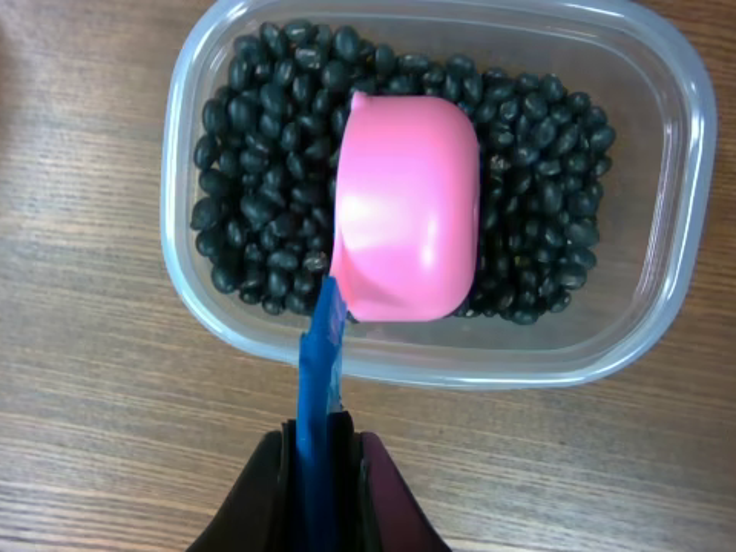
distance from camera to point (216, 124):
143 mm
distance from camera to point (284, 479):
72 mm
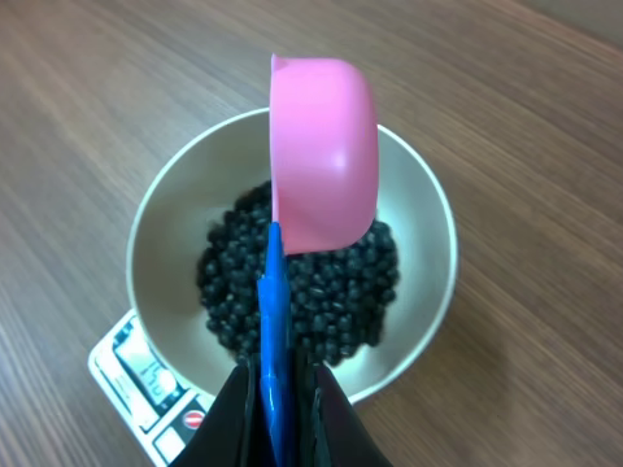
distance from camera to point (504, 354):
279 mm
distance from camera to point (261, 436):
75 mm
